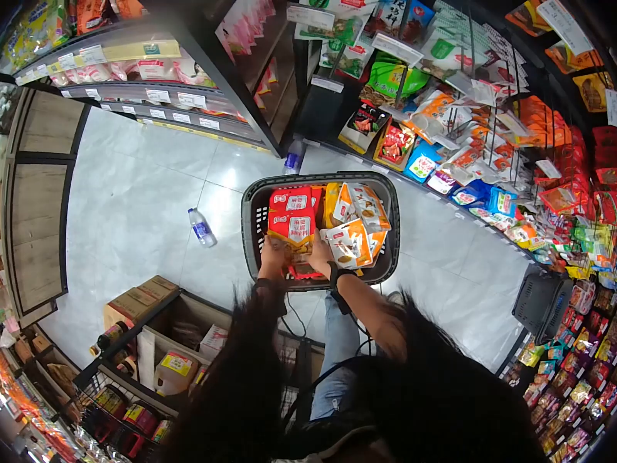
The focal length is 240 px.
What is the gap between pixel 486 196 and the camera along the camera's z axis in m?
0.911

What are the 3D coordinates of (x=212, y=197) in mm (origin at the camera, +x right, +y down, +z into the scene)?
(-502, -183, 1165)

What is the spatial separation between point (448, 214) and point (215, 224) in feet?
4.166

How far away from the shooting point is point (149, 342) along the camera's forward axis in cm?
76.3

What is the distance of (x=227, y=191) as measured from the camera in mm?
1164

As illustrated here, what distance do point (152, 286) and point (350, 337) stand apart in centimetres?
106.7

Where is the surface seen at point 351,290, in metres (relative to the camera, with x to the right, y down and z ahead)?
(0.081, 0.109, 0.432)

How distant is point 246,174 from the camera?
3.865 ft

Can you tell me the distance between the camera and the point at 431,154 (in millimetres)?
897

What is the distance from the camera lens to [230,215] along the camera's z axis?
1181 millimetres

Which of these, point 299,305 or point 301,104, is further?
point 299,305

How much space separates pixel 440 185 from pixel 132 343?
5.271 feet

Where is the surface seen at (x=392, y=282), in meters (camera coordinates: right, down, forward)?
(0.455, 0.272, 1.212)

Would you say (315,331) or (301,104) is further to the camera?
(315,331)

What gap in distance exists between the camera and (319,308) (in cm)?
130.7

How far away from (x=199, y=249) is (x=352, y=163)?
2.954 feet

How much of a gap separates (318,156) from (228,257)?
2.248ft

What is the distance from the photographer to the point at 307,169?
4.016ft

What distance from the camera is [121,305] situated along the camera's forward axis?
789mm

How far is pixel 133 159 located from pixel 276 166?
0.909m
